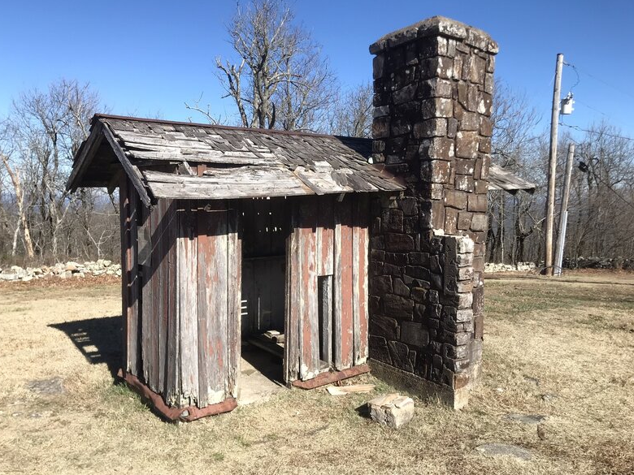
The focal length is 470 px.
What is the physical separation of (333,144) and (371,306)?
2560 mm

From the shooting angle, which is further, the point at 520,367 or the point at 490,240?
the point at 490,240

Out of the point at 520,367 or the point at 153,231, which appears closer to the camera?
the point at 153,231

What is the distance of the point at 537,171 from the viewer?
89.6 ft

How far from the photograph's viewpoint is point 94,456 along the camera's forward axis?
4651 millimetres

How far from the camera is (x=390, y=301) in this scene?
21.5ft

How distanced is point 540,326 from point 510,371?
3110 mm

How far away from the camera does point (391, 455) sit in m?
4.64

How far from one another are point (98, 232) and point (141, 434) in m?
20.9

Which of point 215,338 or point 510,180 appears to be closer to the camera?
point 215,338

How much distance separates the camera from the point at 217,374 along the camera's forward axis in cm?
550

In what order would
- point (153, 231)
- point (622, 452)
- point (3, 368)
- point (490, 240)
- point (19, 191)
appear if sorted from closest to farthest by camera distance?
point (622, 452), point (153, 231), point (3, 368), point (19, 191), point (490, 240)

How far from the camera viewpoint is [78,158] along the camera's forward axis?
21.6 ft

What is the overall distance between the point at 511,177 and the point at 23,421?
24.3ft

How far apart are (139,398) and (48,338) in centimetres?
390

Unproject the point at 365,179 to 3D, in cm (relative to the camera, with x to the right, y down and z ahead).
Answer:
(64, -78, 625)

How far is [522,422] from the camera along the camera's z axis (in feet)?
17.6

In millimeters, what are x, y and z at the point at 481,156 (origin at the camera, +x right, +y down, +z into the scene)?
(2249, -1111, 6421)

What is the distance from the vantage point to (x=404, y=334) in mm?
6345

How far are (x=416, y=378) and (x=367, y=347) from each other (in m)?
0.94

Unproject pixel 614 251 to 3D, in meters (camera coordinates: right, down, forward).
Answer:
(14.68, 0.68, 23.16)

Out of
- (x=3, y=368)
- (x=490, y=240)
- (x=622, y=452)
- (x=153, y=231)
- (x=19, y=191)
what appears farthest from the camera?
(x=490, y=240)

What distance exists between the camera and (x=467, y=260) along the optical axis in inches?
224
